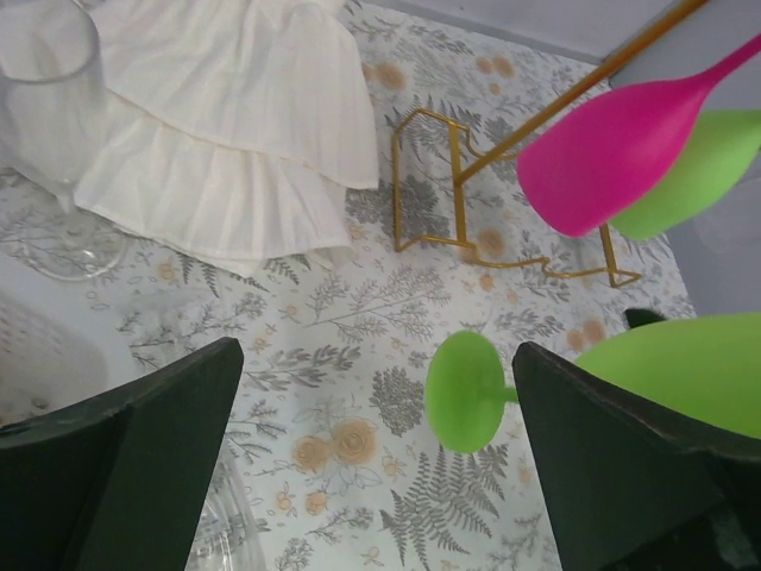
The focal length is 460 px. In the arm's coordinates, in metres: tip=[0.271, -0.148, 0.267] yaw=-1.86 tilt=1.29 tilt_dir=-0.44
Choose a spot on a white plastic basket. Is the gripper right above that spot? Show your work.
White plastic basket: pixel (62, 356)
Where the gripper would land: (225, 422)
Gap right in the picture ≈ -0.109 m
Gap up in the picture ≈ 0.025 m
Picture right, in the arm's axes = (cos(yaw), sin(yaw)) = (cos(-1.86), sin(-1.86)) = (-0.285, -0.958)
Picture up, in the arm's axes = (-sin(yaw), cos(yaw)) = (0.958, -0.285)
Move = gap right × picture right + gap up × picture up = -0.109 × (-0.285, -0.958) + 0.025 × (0.958, -0.285) = (0.055, 0.097) m
Goal = tip + move = (0.271, -0.148) + (0.055, 0.097) = (0.326, -0.051) m
Length of the move = √(0.055² + 0.097²) = 0.112 m
Lined up (within 0.02 m)? 0.112 ≥ 0.02, so no
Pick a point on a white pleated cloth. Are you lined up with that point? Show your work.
White pleated cloth: pixel (241, 136)
Where the gripper would land: (225, 422)
Gap right in the picture ≈ -0.024 m, after correcting for the viewing angle (in raw pixels, the point is right of the landing spot)
Gap up in the picture ≈ 0.230 m
Picture right, in the arm's axes = (cos(yaw), sin(yaw)) = (cos(-1.86), sin(-1.86)) = (-0.285, -0.958)
Picture up, in the arm's axes = (-sin(yaw), cos(yaw)) = (0.958, -0.285)
Move = gap right × picture right + gap up × picture up = -0.024 × (-0.285, -0.958) + 0.230 × (0.958, -0.285) = (0.227, -0.043) m
Goal = tip + move = (0.271, -0.148) + (0.227, -0.043) = (0.498, -0.191) m
Length of the move = √(0.227² + (-0.043)²) = 0.231 m
Lined up (within 0.02 m)? 0.231 ≥ 0.02, so no
